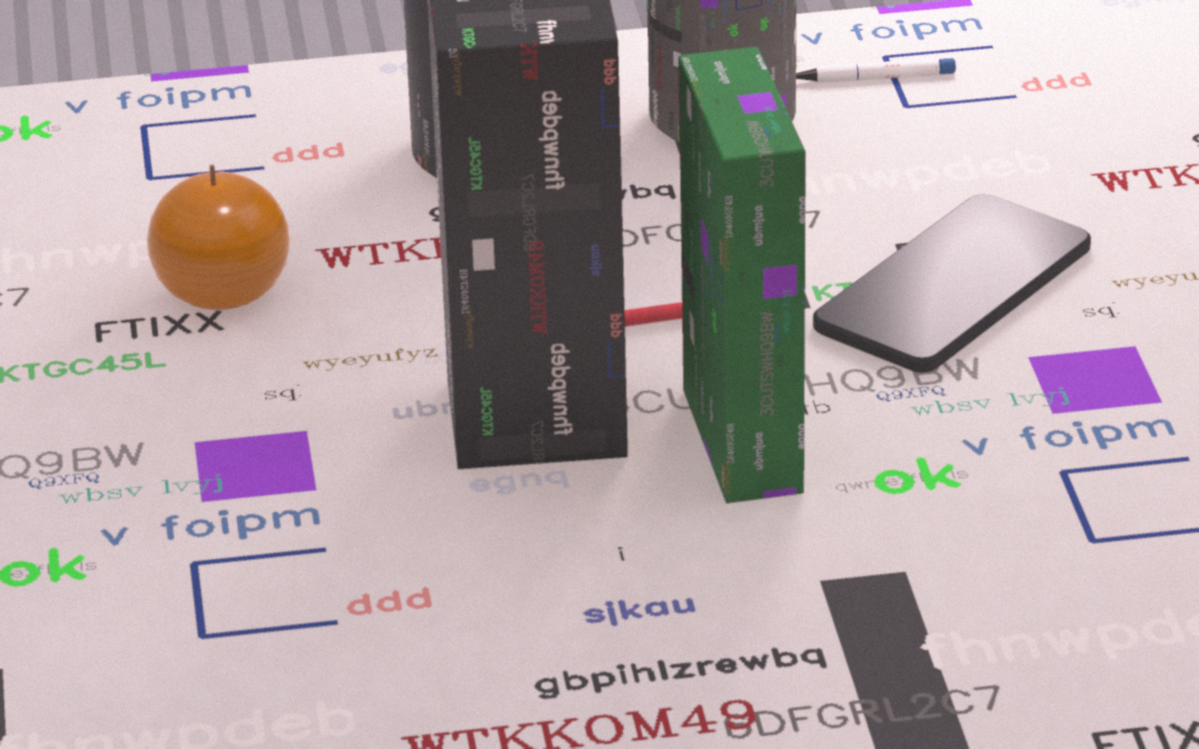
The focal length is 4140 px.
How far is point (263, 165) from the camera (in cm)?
203.5
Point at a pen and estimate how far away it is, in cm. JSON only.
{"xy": [879, 70], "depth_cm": 208.8}
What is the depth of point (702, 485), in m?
1.797
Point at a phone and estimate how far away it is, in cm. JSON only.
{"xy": [952, 283], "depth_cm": 191.4}
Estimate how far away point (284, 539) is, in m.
1.770
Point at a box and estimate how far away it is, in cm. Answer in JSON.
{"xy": [743, 272], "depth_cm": 172.1}
